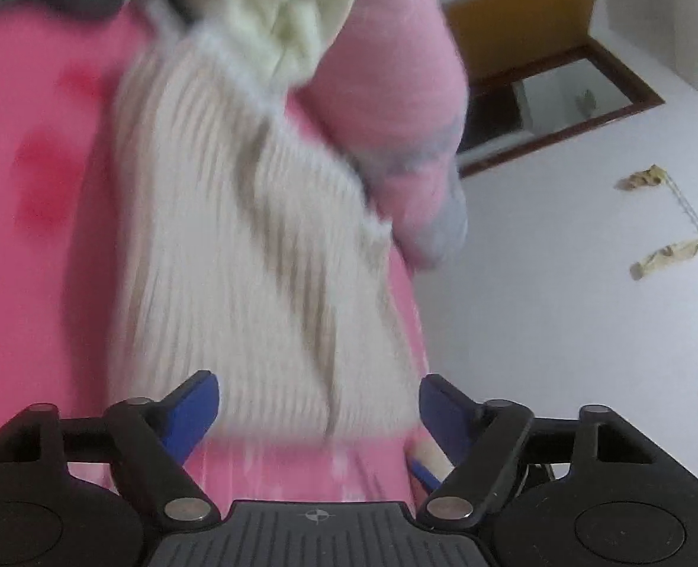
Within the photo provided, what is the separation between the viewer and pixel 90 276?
0.658 ft

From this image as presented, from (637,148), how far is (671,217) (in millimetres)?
444

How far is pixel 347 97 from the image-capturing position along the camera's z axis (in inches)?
25.32

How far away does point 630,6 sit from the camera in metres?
2.058

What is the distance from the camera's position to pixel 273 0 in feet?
1.228

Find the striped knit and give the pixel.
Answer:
[253,266]

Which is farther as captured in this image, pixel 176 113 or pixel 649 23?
pixel 649 23

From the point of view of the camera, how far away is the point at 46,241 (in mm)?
177

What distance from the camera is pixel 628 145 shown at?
181.1 cm

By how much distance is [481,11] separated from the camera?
193.8 centimetres

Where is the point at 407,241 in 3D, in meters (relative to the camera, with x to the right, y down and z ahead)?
(0.142, -0.103, 1.084)

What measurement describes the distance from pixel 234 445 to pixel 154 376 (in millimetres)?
91

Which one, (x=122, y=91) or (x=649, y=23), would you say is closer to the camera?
(x=122, y=91)

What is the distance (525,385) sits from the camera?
4.989 feet

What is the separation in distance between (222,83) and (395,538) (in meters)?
0.350

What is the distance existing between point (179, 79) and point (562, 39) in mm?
2777

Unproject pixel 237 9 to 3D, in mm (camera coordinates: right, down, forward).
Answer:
(-100, -255, 348)

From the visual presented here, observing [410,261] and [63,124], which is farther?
[410,261]
